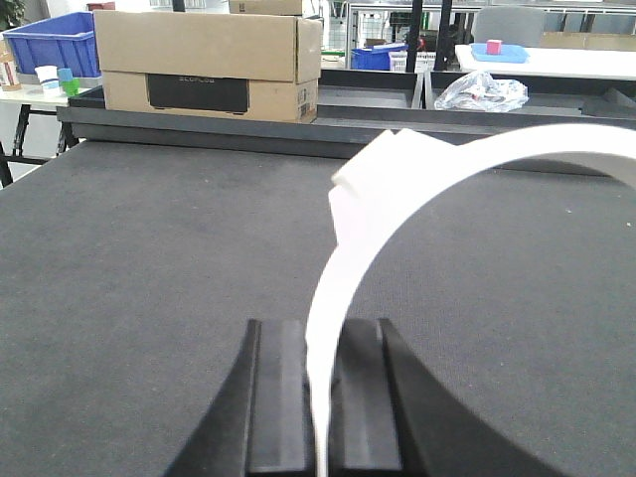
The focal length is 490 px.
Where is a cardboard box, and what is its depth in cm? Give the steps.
Location: (209, 61)
Edge pixels: (99, 61), (320, 70)
Apparent size = √((320 - 99)² + (70 - 61)²) = 221 px
Actual size ≈ 51.0 cm
Distance = focal length · actual size / apparent size = 490 · 51.0 / 221 = 113.1 cm
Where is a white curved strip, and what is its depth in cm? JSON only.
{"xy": [397, 198], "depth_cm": 11.5}
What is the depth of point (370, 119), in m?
1.321
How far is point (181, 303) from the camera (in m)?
0.661
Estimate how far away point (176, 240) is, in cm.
80.5
